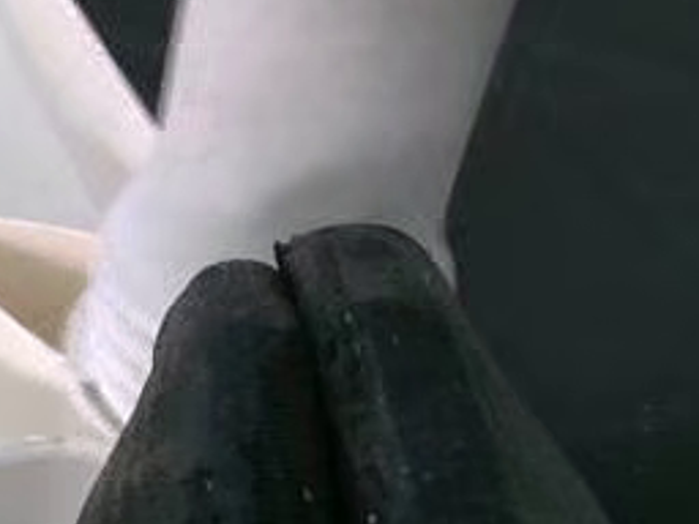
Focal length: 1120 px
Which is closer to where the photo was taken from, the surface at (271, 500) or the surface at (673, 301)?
The surface at (271, 500), it seems.

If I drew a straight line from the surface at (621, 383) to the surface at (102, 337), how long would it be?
Somewhere around 0.142 metres.

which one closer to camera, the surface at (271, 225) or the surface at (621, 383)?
Should be the surface at (271, 225).

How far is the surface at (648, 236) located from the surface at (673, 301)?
About 0.027 metres.

